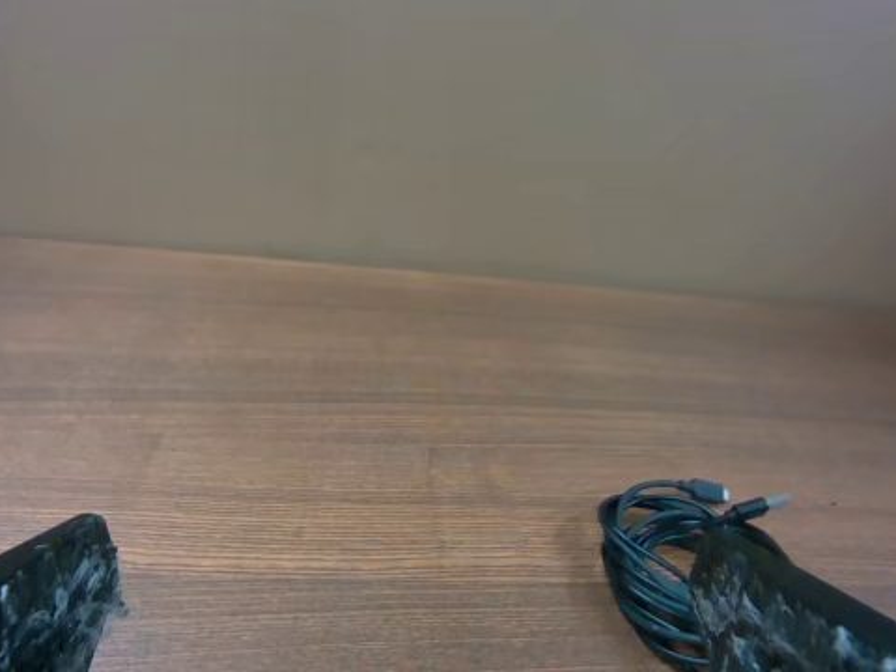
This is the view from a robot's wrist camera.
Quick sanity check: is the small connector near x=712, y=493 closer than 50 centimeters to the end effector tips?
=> Yes.
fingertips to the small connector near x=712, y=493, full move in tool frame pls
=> Right 18.7 centimeters, down 18.0 centimeters, forward 22.4 centimeters.
